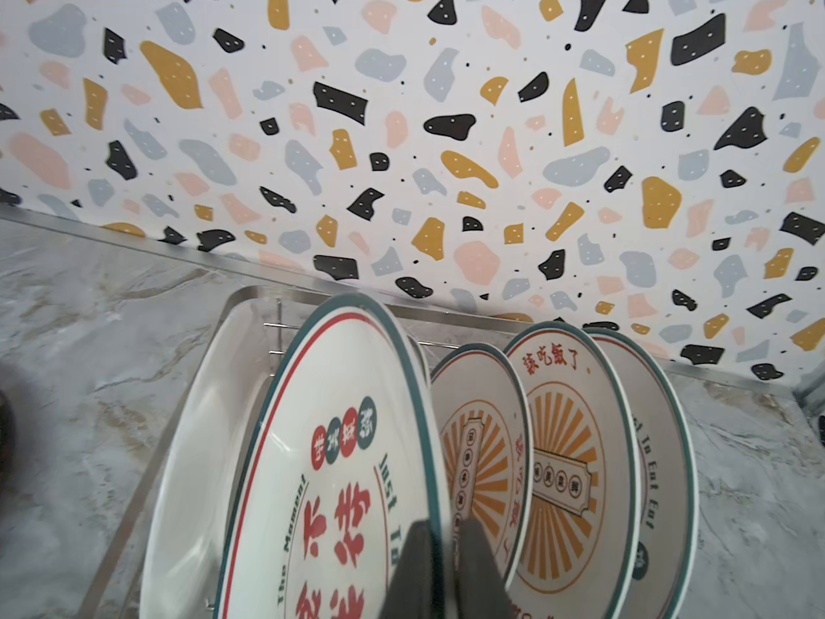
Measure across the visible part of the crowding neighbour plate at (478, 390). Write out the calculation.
True span ≈ 14.7 cm
Edge pixels: (469, 344), (510, 581)
Span in pixels = √((510 - 469)² + (581 - 344)²) = 241 px
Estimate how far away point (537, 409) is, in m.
0.328
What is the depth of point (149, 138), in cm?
46.0
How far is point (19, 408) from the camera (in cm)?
35.7
